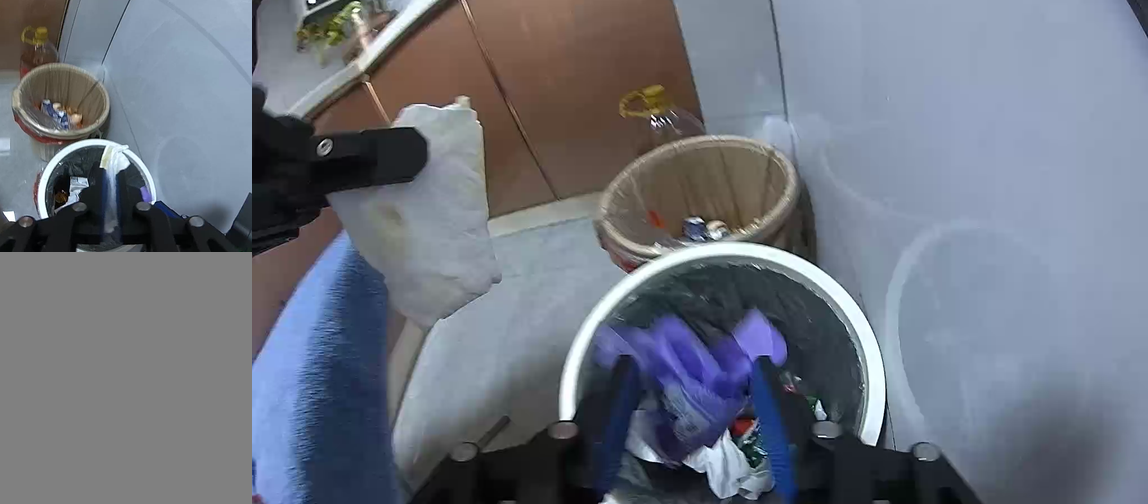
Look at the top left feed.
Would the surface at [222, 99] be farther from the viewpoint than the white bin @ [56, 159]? nope
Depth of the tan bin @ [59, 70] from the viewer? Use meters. about 0.527 meters
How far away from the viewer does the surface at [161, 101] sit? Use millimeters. about 354 millimeters
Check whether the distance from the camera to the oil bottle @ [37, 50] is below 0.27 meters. nope
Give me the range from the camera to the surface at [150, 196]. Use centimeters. about 36.1 centimeters
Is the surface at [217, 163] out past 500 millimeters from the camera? nope
